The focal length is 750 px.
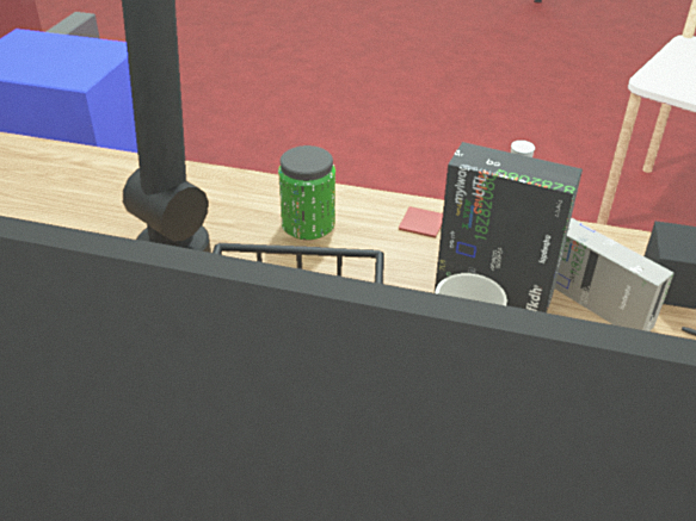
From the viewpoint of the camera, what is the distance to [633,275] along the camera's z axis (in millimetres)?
927

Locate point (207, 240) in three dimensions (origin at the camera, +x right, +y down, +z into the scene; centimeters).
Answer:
(-20.1, -2.9, 106.5)

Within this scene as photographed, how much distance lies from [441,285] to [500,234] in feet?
0.33

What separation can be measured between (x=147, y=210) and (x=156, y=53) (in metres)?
0.22

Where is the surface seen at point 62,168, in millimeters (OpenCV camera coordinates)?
(-486, -157, 1266)

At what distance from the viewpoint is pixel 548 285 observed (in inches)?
37.28

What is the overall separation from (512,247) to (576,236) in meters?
0.10

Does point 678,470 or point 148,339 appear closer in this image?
point 678,470

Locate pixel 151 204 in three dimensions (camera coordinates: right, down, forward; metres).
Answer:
(-0.260, -0.074, 0.982)

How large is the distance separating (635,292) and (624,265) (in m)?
0.04

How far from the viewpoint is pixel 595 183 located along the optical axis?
7.811 ft

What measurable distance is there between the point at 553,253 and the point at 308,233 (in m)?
0.36

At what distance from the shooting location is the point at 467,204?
0.93 m

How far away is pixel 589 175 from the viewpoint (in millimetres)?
2413

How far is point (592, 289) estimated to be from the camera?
3.240 ft

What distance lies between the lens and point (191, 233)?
3.369ft

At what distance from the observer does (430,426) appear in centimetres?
47.3

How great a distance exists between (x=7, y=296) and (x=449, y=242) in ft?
1.95

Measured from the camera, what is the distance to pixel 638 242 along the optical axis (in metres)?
1.12
